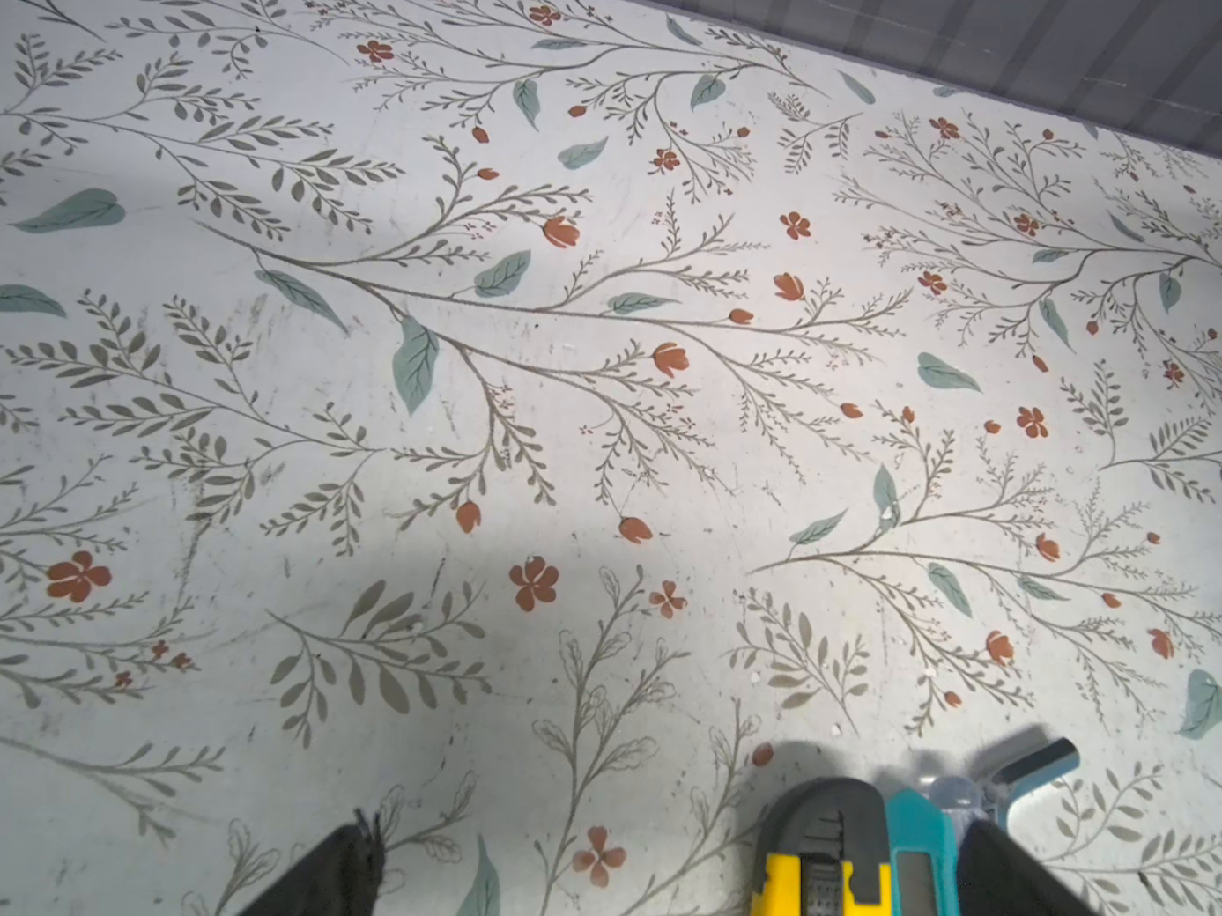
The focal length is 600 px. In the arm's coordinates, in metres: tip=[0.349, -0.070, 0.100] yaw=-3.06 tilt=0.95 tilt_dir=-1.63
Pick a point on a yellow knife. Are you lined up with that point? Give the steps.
Yellow knife: pixel (818, 895)
Spot straight below the gripper: (599, 854)
Error right in the image ≈ 0.059 m
Error up in the image ≈ -0.010 m
Image right, in the arm's axes = (cos(yaw), sin(yaw)) = (cos(-3.06), sin(-3.06)) = (-0.997, -0.082)
Image up, in the arm's axes = (-sin(yaw), cos(yaw)) = (0.082, -0.997)
Move = error right × image right + error up × image up = 0.059 × (-0.997, -0.082) + (-0.010) × (0.082, -0.997) = (-0.060, 0.005) m
New position = tip + move = (0.349, -0.070) + (-0.060, 0.005) = (0.289, -0.065) m
Distance to move = √((-0.060)² + 0.005²) = 0.060 m
Lined up (within 0.02 m)? 0.060 ≥ 0.02, so no
